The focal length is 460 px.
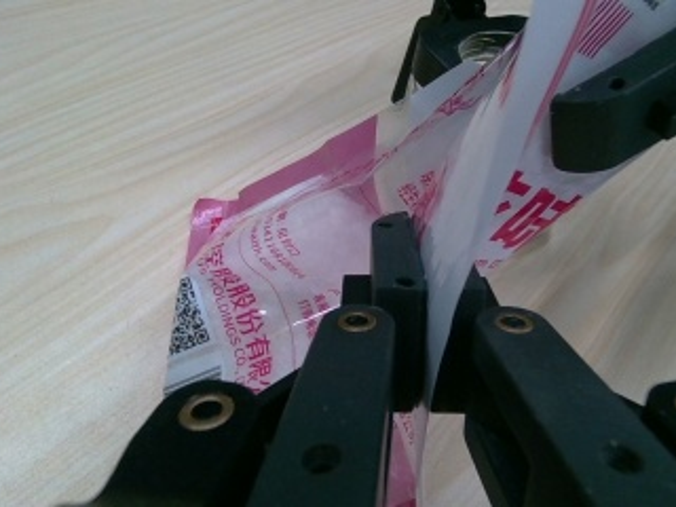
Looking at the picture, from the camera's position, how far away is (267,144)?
25.0 cm

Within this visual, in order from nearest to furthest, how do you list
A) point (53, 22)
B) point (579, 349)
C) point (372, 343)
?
point (372, 343) < point (579, 349) < point (53, 22)

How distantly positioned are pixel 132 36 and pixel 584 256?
0.298 m

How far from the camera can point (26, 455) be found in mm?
151

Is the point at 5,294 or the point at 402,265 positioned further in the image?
the point at 5,294

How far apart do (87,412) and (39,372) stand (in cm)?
2.4

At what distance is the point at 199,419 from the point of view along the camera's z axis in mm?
63

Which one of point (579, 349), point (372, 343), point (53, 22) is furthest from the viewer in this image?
point (53, 22)

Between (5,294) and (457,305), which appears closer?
(457,305)

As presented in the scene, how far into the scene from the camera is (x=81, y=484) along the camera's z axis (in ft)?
0.482

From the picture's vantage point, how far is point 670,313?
211mm

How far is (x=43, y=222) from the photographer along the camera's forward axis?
0.205 meters

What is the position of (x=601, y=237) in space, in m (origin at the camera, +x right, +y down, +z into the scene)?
(0.143, -0.009, 0.237)

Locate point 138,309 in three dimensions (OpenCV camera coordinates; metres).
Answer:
(-0.077, 0.022, 0.185)

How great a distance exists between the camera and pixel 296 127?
0.859 ft

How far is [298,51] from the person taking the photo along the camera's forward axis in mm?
311

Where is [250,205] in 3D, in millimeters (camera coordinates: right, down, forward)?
(-39, -22, 213)

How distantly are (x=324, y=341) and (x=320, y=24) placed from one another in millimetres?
321

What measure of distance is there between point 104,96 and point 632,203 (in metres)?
0.306

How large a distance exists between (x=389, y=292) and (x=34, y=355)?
0.148 metres

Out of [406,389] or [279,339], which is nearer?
[406,389]

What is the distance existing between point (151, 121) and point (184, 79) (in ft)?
0.141

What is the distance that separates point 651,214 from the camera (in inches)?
9.98
